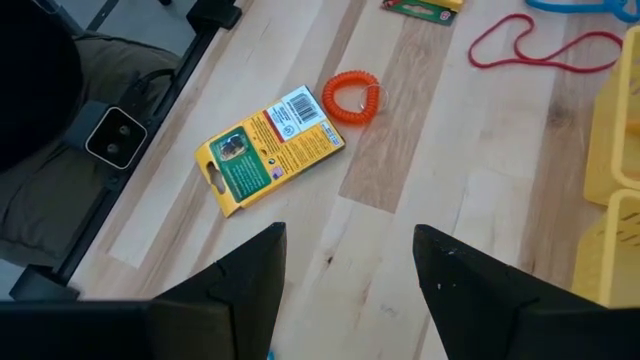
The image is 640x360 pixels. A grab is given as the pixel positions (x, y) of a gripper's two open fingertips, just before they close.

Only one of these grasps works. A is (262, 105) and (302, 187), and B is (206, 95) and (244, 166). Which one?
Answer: A

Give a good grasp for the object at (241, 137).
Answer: [[247, 113], [292, 193]]

